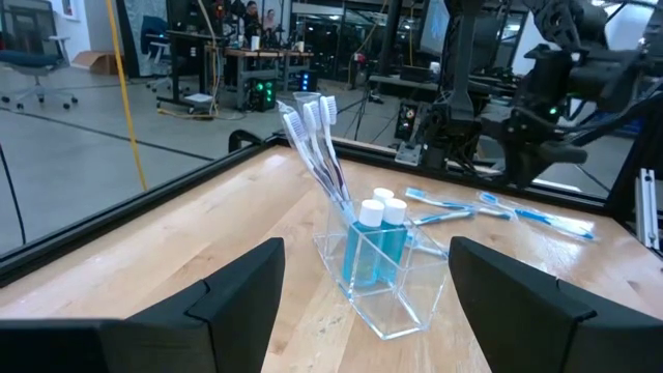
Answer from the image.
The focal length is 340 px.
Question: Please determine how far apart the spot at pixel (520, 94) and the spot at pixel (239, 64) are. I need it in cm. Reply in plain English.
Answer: The segment joining the spot at pixel (520, 94) and the spot at pixel (239, 64) has a length of 345.1 cm.

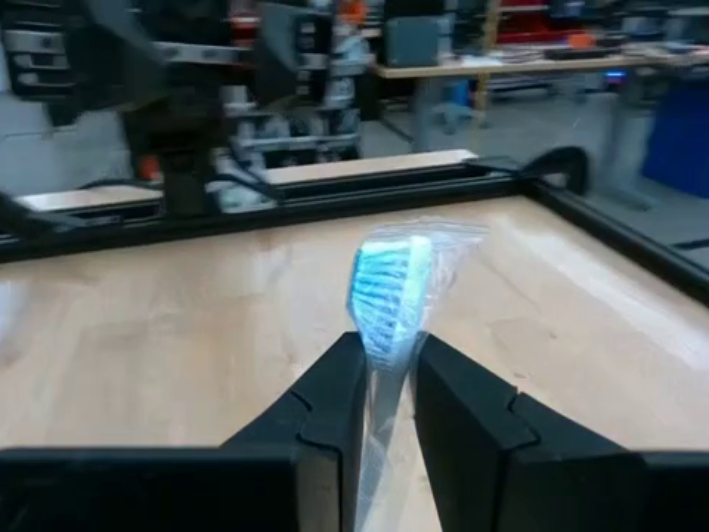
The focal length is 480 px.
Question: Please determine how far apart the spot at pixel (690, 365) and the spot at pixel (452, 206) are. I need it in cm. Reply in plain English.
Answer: The segment joining the spot at pixel (690, 365) and the spot at pixel (452, 206) has a length of 27.3 cm.

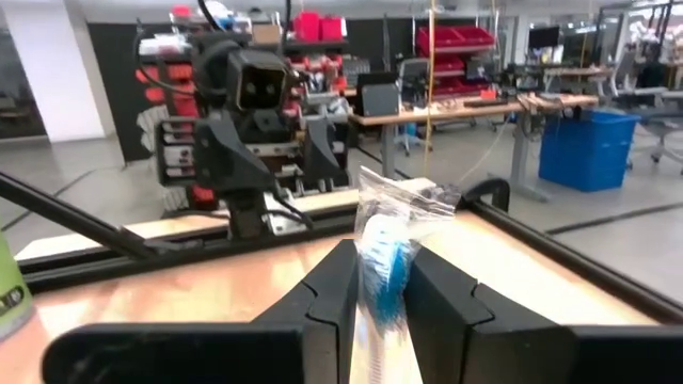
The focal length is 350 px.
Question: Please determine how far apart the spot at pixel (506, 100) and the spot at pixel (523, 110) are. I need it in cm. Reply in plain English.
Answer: The segment joining the spot at pixel (506, 100) and the spot at pixel (523, 110) has a length of 13.2 cm.

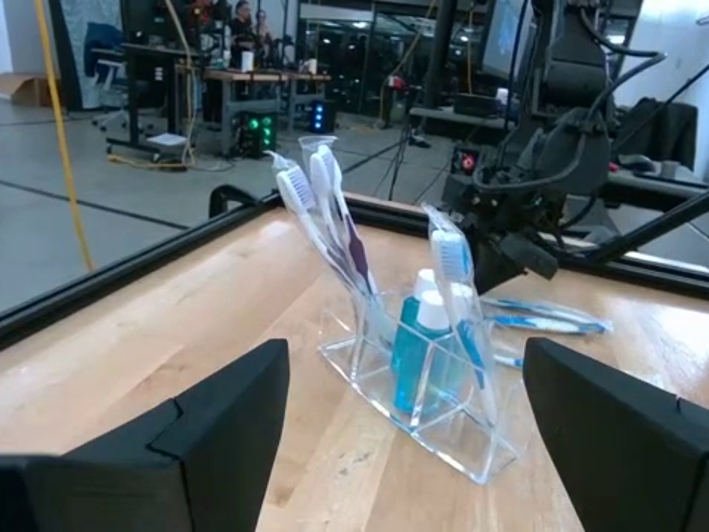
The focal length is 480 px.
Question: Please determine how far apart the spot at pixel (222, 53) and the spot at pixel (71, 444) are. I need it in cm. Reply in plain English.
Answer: The segment joining the spot at pixel (222, 53) and the spot at pixel (71, 444) has a length of 351.1 cm.

